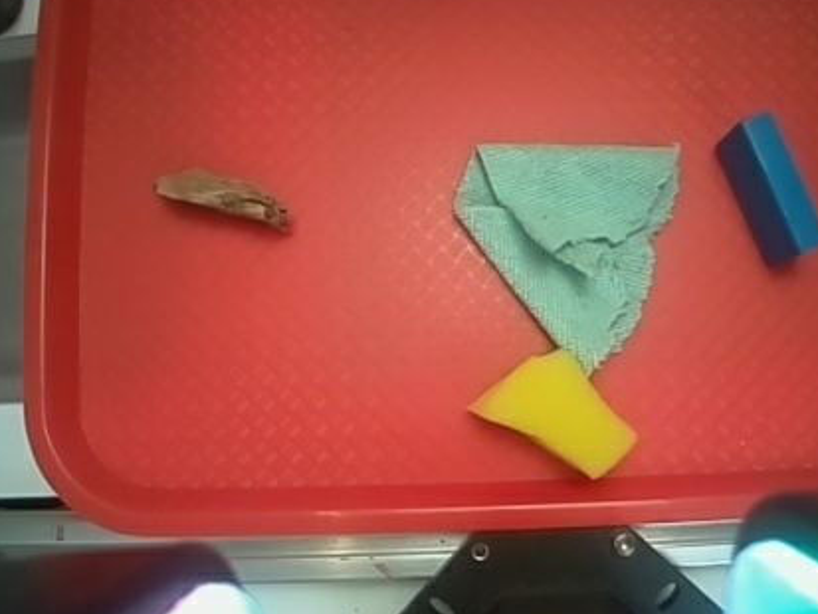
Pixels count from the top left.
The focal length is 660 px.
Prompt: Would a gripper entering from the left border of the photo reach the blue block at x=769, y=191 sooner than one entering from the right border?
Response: no

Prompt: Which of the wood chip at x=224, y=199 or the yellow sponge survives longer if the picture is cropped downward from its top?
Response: the yellow sponge

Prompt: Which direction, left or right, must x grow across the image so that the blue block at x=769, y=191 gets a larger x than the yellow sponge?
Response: right

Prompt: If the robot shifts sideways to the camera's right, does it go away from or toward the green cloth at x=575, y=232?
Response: toward

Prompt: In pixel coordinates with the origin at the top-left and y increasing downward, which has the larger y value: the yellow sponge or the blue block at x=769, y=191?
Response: the yellow sponge

